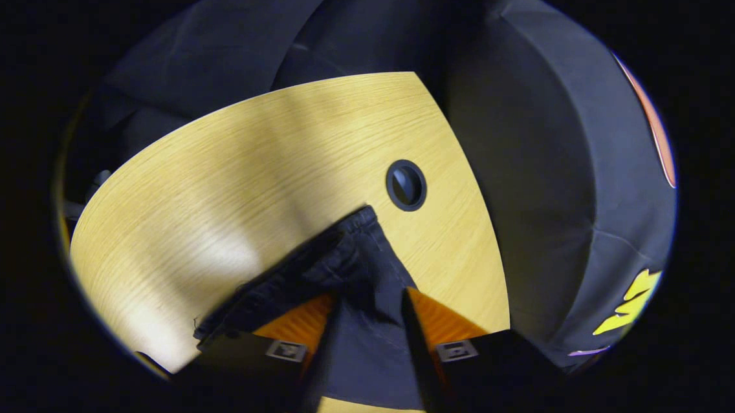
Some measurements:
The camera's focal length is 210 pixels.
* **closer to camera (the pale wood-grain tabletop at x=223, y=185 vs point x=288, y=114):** pale wood-grain tabletop at x=223, y=185
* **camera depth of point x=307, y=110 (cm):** 16.3
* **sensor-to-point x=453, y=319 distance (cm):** 8.8
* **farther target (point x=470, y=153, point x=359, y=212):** point x=470, y=153
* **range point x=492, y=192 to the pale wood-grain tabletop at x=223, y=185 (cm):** 33.6
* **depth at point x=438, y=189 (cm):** 24.1
